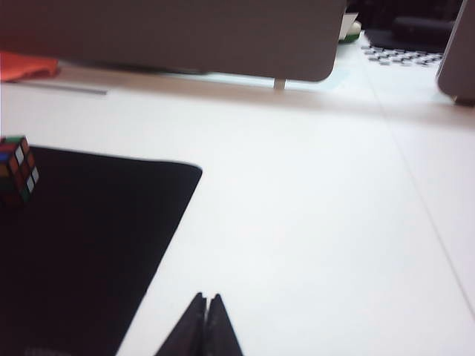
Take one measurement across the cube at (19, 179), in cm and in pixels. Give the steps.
Real size ≈ 7.2 cm
Edges: (19, 136), (19, 204)
Size in the image = 204 - 136 = 68 px
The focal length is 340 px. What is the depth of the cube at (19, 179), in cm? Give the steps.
Distance = focal length × real size / size in the image = 340 × 7.2 / 68 = 36.0 cm
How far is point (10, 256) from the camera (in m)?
0.300
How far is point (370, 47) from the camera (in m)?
1.061
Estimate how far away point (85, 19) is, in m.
0.690
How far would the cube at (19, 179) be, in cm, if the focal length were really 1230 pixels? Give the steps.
Distance = focal length × real size / size in the image = 1230 × 7.2 / 68 = 130.2 cm
